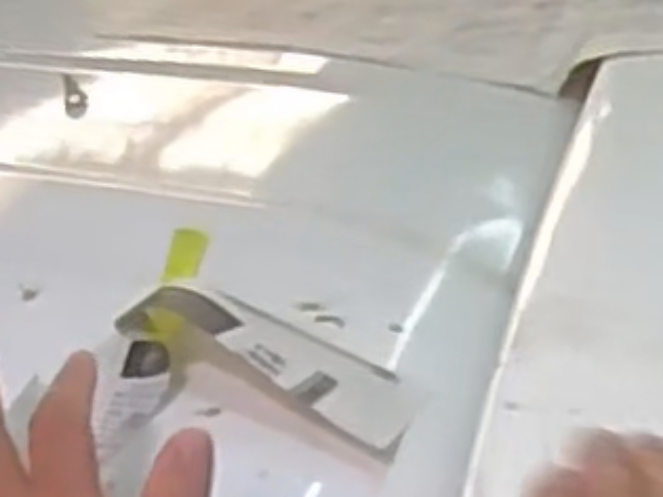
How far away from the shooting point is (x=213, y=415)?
0.550 m

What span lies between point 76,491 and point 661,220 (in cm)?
29.3

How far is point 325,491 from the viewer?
523mm

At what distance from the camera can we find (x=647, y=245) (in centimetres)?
59.2

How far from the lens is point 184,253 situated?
64.8cm

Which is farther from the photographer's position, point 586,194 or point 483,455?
point 586,194

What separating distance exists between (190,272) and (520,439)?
19.8cm

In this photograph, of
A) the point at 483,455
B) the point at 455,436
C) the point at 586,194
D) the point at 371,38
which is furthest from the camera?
the point at 371,38

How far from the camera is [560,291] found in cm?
58.0

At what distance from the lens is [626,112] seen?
0.679 m

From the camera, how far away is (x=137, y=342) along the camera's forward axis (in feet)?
1.896

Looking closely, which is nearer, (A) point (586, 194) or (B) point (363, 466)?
(B) point (363, 466)

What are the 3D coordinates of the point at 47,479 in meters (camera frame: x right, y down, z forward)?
(-0.096, 0.078, 0.448)

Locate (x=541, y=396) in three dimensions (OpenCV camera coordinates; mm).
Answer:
(78, 56, 517)

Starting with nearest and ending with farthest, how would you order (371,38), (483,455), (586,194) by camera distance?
1. (483,455)
2. (586,194)
3. (371,38)

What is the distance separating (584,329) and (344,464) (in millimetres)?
110

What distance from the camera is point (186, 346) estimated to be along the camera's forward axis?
0.571 m

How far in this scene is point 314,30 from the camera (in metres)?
0.913

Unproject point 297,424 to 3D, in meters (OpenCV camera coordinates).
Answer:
(-0.014, 0.071, 0.546)

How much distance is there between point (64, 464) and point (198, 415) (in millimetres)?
105

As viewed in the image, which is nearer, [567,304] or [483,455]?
[483,455]

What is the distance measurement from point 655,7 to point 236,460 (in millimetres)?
448

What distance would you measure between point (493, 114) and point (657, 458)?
423mm
